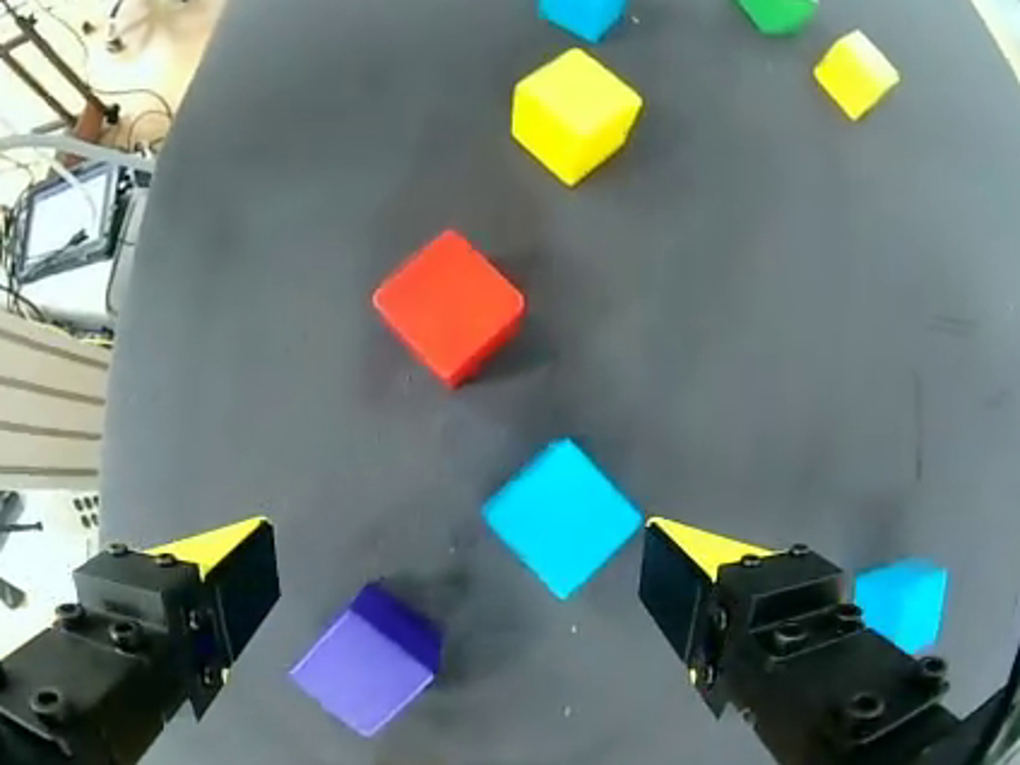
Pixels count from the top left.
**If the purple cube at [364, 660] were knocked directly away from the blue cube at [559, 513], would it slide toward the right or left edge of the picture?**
Left

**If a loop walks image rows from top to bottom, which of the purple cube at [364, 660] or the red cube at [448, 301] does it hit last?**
The purple cube

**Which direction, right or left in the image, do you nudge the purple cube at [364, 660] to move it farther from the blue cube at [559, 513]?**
Left

